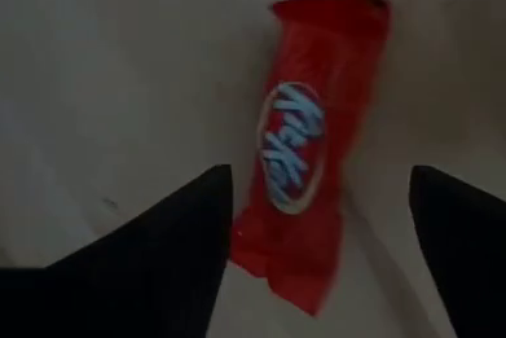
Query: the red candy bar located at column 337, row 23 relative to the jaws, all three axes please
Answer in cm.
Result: 0.2 right, 3.8 up, 1.3 forward
